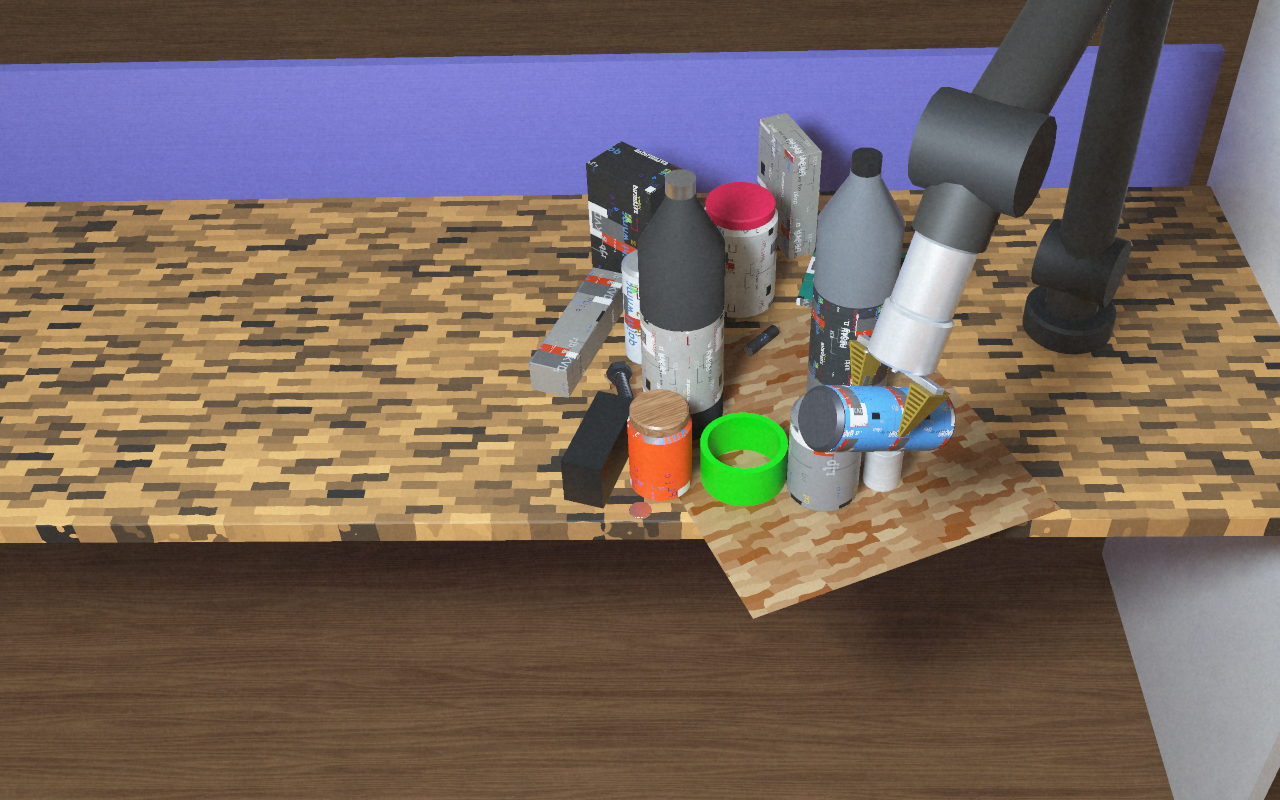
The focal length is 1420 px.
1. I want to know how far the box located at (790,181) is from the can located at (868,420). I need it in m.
0.66
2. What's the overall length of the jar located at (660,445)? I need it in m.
0.12
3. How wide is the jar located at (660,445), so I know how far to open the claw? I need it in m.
0.06
